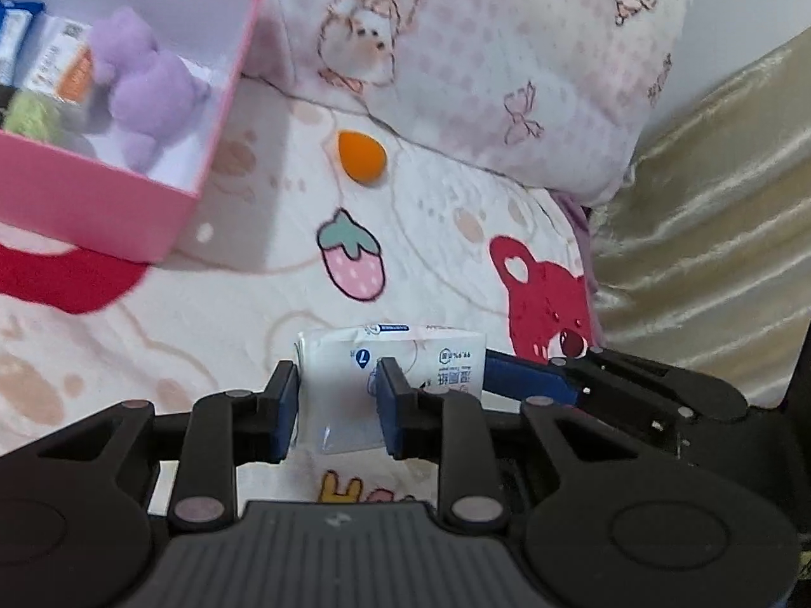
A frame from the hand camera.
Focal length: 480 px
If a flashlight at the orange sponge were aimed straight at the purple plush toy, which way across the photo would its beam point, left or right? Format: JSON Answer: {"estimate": "left"}
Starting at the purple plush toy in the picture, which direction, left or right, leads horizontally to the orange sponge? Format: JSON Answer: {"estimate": "right"}
